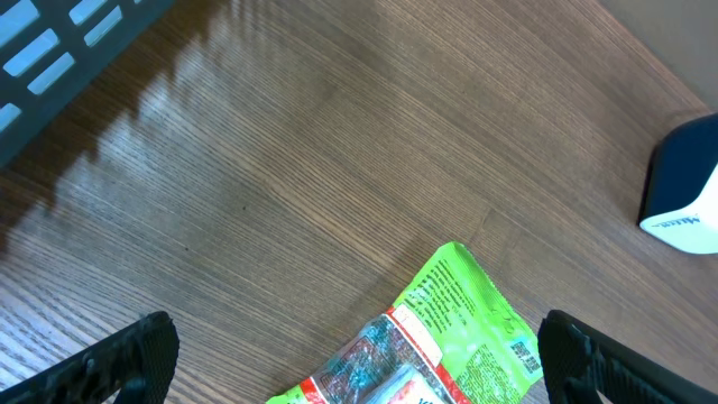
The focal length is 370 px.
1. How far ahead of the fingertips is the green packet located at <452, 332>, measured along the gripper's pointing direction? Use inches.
Approx. 4.8 in.
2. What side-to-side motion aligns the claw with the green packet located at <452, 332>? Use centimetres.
It comes to 6.7 cm right.
